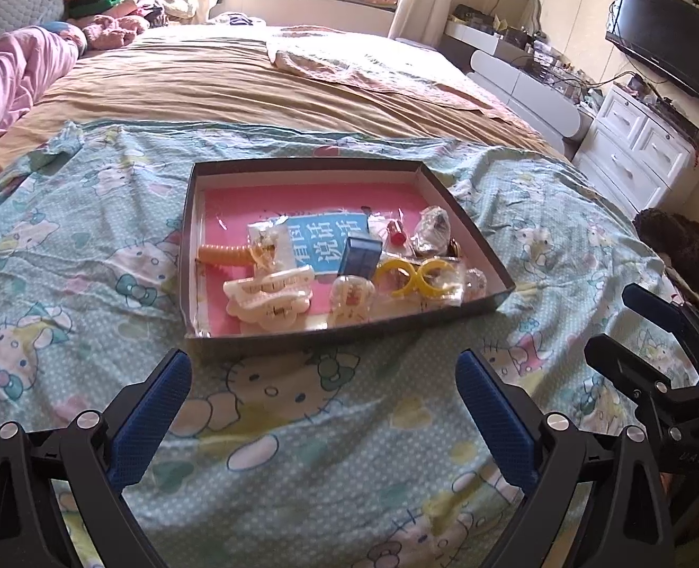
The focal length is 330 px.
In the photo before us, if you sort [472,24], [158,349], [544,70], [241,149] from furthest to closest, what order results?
[472,24], [544,70], [241,149], [158,349]

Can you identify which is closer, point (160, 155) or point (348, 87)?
point (160, 155)

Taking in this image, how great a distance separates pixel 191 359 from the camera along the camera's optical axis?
225 millimetres

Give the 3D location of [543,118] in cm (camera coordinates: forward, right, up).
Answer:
(141.5, 110.7, 89.3)

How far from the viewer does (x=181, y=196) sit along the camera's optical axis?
33.8cm

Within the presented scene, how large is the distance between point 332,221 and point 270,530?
0.300 meters

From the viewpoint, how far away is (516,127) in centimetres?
81.8

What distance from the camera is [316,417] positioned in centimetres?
21.5

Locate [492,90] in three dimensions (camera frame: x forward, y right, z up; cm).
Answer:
(175.3, 98.9, 126.7)

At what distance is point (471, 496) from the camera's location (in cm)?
19.5

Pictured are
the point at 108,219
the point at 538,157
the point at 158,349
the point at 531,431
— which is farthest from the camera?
the point at 538,157

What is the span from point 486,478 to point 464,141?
23.67 inches

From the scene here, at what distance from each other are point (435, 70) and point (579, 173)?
29.06 inches

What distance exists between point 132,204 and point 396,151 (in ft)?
1.327

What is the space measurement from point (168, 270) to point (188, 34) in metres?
1.368

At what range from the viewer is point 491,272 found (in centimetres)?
33.5

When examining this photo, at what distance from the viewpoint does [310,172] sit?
38.5 cm

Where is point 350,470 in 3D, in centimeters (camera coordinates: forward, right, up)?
(19.9, 0.3, -12.9)

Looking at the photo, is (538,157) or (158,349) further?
(538,157)

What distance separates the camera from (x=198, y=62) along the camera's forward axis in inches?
27.74

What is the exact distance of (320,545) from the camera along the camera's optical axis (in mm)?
161

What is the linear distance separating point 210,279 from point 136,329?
0.268ft

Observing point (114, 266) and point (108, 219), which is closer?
point (114, 266)
